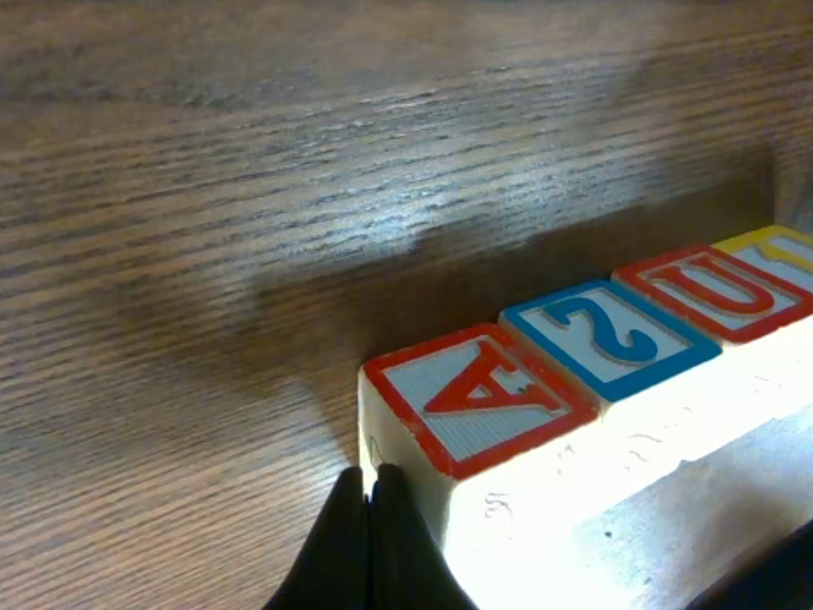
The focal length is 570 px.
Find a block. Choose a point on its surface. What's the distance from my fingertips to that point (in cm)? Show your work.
Where the fingertips would meet: at (369, 496), depth ~ 9.5 cm
Block: at (748, 309), depth ~ 11.1 cm
Forward = object depth - fingertip depth = 11.1 - 9.5 = 1.6 cm
Right of the fingertips ~ 7.4 cm
Down from the fingertips ~ -3.1 cm
Total distance = sqrt(forward**2 + right**2 + down**2) = sqrt(1.6**2 + 7.4**2 + (-3.1)**2) = 8.2 cm
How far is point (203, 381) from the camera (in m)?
0.09
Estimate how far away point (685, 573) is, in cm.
27.0
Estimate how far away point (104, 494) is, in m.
0.09
